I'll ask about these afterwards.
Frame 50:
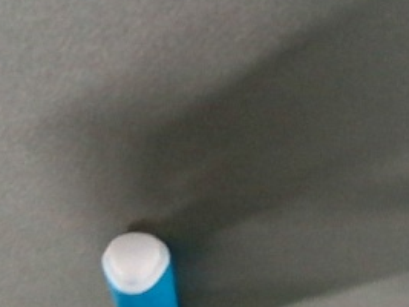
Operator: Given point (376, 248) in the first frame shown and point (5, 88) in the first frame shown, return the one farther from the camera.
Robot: Point (376, 248) in the first frame shown.
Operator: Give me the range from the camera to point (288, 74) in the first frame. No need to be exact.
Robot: ~10 cm.
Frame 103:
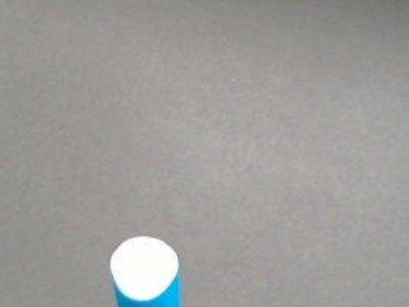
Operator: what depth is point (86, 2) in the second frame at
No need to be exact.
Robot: ~36 cm.
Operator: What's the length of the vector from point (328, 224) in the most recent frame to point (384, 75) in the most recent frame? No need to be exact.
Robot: ~10 cm.
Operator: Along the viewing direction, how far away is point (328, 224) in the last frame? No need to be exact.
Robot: ~35 cm.
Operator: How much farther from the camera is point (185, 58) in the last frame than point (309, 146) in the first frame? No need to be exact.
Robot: 24 cm.
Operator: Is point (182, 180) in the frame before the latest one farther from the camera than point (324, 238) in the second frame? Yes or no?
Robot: No.
